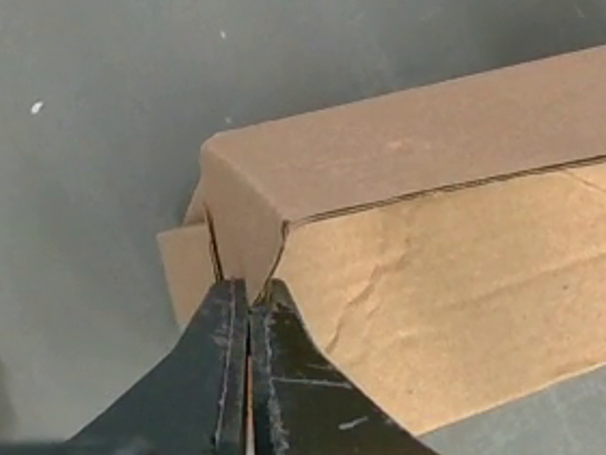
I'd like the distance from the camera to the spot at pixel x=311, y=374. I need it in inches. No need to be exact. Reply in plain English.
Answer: From where the picture was taken, the spot at pixel x=311, y=374 is about 4 inches away.
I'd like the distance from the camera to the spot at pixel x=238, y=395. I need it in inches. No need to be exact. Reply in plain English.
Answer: From where the picture was taken, the spot at pixel x=238, y=395 is about 4 inches away.
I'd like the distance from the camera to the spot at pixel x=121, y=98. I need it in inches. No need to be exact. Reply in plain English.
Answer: From where the picture was taken, the spot at pixel x=121, y=98 is about 10 inches away.
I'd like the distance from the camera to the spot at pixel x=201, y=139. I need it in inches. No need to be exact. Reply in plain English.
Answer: From where the picture was taken, the spot at pixel x=201, y=139 is about 10 inches away.
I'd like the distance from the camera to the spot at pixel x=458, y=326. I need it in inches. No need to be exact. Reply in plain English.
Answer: From where the picture was taken, the spot at pixel x=458, y=326 is about 7 inches away.
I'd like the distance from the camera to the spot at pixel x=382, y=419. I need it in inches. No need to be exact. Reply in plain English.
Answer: From where the picture was taken, the spot at pixel x=382, y=419 is about 3 inches away.
